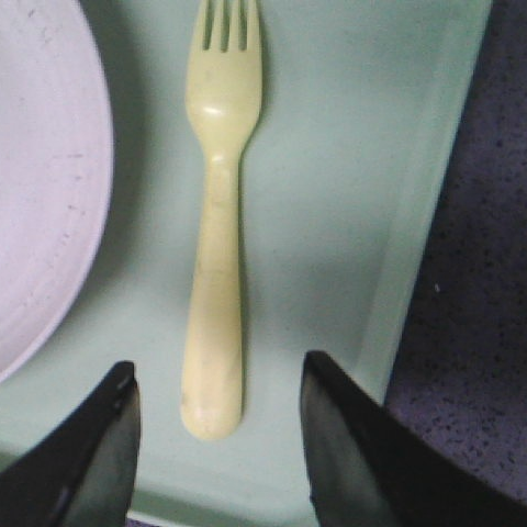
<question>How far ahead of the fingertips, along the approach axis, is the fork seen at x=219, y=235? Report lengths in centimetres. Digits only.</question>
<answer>8.2</answer>
